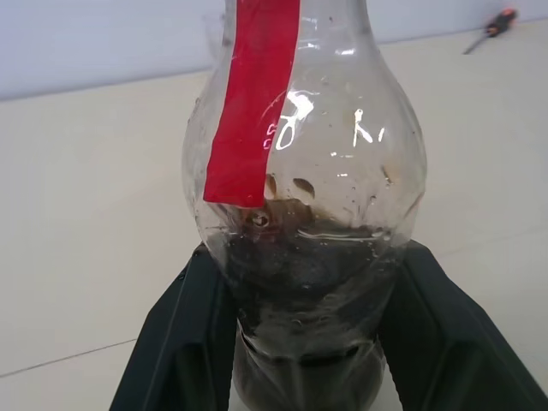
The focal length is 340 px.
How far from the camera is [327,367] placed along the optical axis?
0.07 metres

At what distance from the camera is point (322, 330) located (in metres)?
0.07

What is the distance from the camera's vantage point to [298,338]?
6.9 cm

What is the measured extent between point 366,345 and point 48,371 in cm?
15.7

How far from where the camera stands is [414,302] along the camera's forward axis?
6.6cm

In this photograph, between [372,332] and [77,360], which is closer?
[372,332]

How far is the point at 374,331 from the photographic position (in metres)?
0.07

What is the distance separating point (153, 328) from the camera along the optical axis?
0.205ft

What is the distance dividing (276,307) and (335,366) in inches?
0.80

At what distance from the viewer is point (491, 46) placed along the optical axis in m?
0.46

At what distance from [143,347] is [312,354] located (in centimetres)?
3.4

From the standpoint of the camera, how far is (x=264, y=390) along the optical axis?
0.262ft

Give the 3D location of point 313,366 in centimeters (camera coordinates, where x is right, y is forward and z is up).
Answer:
(0.9, 7.2, -3.4)

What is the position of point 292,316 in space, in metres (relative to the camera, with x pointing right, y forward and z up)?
(0.004, 0.067, -0.022)

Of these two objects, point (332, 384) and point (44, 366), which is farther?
point (44, 366)

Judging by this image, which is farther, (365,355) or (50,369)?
(50,369)
